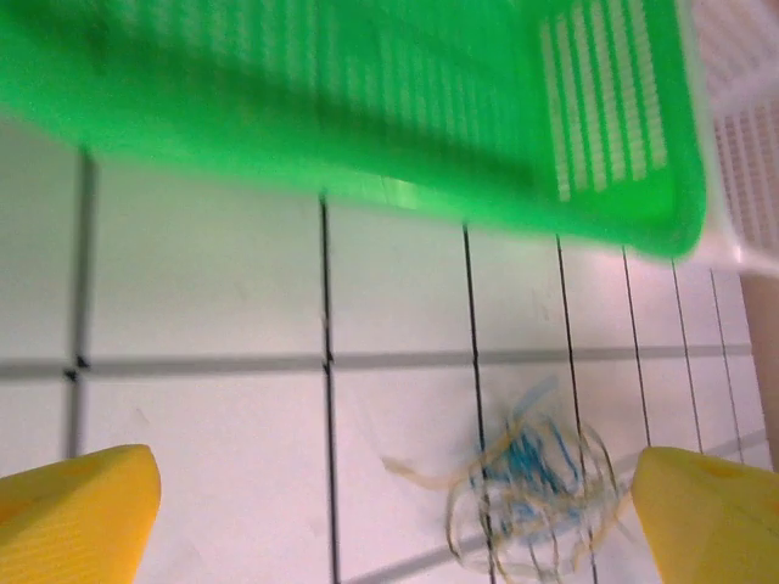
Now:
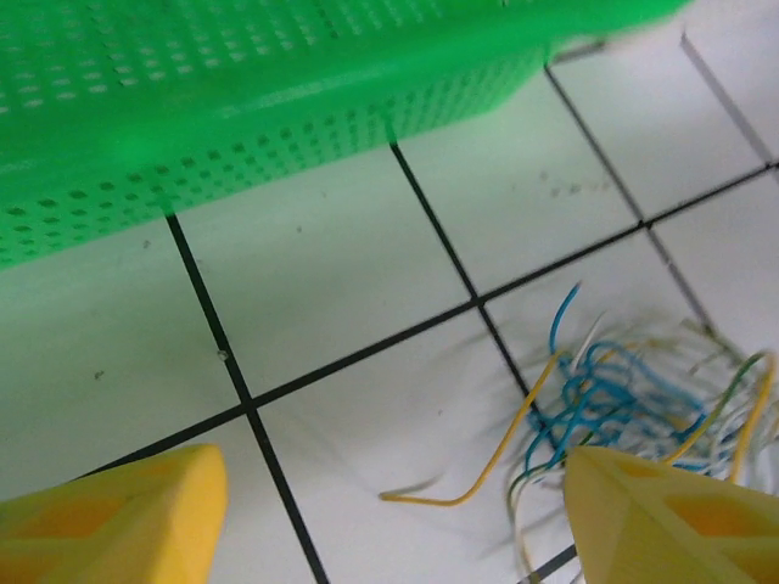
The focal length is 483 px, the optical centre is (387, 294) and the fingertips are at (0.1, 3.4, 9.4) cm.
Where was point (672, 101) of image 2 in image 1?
[608, 287]
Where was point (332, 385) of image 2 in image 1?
[381, 372]
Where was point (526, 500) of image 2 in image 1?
[460, 500]
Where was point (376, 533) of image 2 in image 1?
[373, 483]
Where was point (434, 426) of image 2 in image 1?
[427, 428]
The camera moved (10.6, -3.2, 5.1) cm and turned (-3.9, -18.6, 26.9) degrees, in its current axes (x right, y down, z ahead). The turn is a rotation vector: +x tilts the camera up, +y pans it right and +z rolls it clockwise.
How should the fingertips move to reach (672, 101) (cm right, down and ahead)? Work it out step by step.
Match in image 1: (608, 287)
Lens distortion: small
Without the rotation = (608, 287) rotated by (3.9, 18.6, -26.9) degrees = (792, 83)
Parallax in x = 792 − 672 = 120 px
Pixels from centre = 792 − 387 = 405 px
Depth = (focal length × move right − pixels from centre × move ahead) ÷ parallax = (483 × 10.6 − 405 × 5.1) ÷ 120 = (5119.8 − 2065.5) ÷ 120 = 3054.3 ÷ 120 = 25.5 cm
Right of the camera ≈ 15.3 cm
Down from the camera ≈ -10.3 cm
Offset = (right, down, depth) − fingertips = (15.3, -10.3, 25.5) − (0.1, 3.4, 9.4) = (15.2, -13.7, 16.1) cm
Would closing now pinch that exact spot? no
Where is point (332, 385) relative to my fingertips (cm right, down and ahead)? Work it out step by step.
Match in image 1: (381, 372)
Lens distortion: small
Without the rotation = (381, 372) rotated by (3.9, 18.6, -26.9) degrees = (567, 299)
Parallax in x = 567 − 332 = 235 px
Pixels from centre = 567 − 387 = 180 px
Depth = (focal length × move right − pixels from centre × move ahead) ÷ parallax = (483 × 10.6 − 180 × 5.1) ÷ 235 = (5119.8 − 918) ÷ 235 = 4201.8 ÷ 235 = 17.9 cm
Right of the camera = (x − centre x) × depth ÷ focal length = (332 − 387) × 17.9 ÷ 483 = -2.0 cm
Down from the camera = (y − centre y) × depth ÷ focal length = (385 − 294) × 17.9 ÷ 483 = 3.4 cm
Offset = (right, down, depth) − fingertips = (-2.0, 3.4, 17.9) − (0.1, 3.4, 9.4) = (-2.1, 0.0, 8.5) cm
Would closing now pinch that exact spot? no
